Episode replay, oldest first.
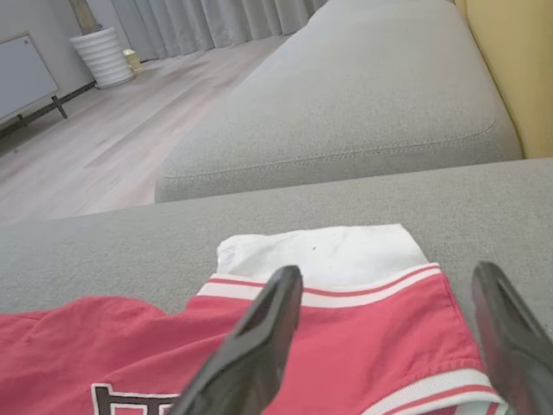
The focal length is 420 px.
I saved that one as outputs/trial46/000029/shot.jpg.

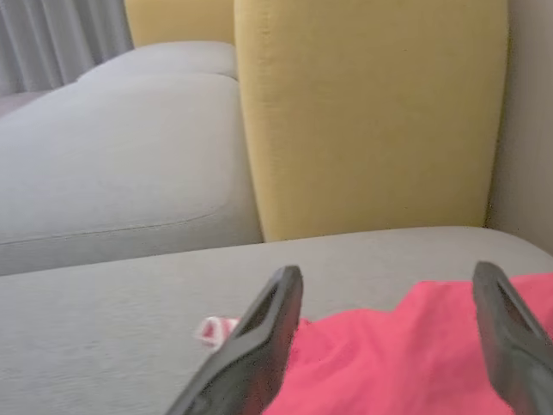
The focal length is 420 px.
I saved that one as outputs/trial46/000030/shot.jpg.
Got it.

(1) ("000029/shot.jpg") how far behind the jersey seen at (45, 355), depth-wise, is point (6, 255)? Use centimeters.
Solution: 22.0 cm
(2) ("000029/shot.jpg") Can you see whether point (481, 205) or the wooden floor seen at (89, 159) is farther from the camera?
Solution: the wooden floor seen at (89, 159)
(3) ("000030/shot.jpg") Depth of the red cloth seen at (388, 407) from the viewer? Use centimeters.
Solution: 16.6 cm
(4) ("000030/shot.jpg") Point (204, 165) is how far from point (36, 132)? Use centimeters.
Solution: 35.8 cm
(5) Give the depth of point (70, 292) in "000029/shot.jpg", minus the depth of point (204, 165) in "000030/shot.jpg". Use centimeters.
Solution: -32.9 cm
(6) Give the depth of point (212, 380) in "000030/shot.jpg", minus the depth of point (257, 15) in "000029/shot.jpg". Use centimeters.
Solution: -369.7 cm
